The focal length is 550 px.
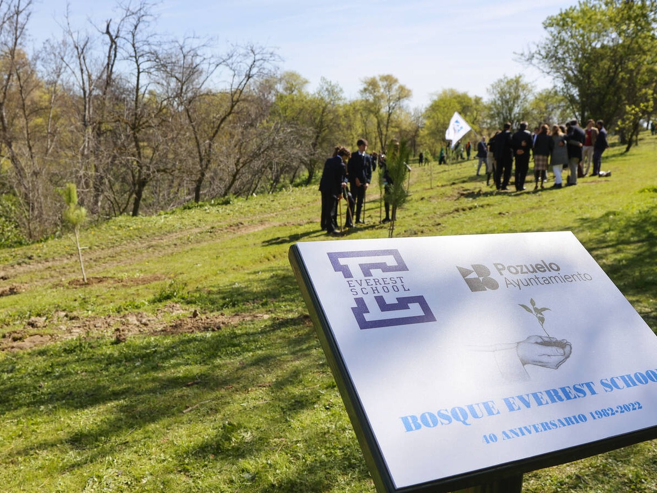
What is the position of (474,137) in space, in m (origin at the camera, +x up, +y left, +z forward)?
(14.32, -19.14, 70.37)

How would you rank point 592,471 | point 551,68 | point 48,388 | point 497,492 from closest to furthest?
1. point 497,492
2. point 592,471
3. point 48,388
4. point 551,68

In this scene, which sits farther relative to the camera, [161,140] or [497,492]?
[161,140]

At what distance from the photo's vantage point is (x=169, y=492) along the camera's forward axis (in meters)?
4.01

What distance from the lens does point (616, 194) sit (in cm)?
1488

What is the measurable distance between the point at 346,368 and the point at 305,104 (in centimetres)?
4270

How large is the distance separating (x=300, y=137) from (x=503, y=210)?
63.3 feet

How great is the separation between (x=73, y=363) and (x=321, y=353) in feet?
9.87

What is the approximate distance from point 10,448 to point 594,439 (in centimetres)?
479

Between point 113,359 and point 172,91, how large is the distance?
19.3 meters

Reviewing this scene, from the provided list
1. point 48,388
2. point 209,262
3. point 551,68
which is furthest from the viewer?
point 551,68

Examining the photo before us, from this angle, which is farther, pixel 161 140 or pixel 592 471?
pixel 161 140

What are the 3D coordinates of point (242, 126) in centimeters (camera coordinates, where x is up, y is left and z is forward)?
(599, 427, 2775)

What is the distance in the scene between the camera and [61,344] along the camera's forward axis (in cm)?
754

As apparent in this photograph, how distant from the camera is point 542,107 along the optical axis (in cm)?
6095

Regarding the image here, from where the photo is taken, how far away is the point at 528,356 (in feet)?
6.87

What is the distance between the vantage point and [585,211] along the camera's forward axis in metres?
13.1

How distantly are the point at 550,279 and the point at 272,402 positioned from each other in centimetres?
342

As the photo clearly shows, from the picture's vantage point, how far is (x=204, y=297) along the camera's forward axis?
30.7 ft

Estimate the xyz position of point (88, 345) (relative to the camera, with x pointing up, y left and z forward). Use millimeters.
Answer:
(-1305, 3131, 7445)

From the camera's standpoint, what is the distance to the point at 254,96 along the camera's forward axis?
27594mm

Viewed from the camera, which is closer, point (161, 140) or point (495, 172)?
point (495, 172)

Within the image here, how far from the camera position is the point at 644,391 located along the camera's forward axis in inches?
83.0
